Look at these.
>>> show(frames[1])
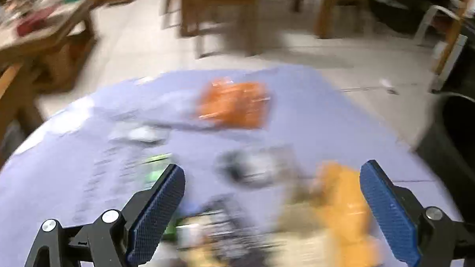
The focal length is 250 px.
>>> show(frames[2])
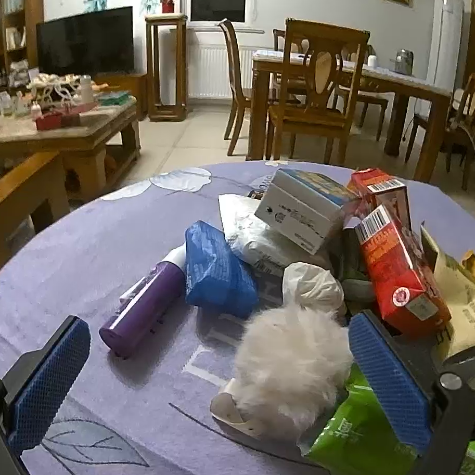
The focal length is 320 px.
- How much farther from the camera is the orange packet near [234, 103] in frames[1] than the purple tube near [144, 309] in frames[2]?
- 8.0 cm
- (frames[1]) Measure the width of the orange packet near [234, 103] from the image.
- roughly 5.6 cm
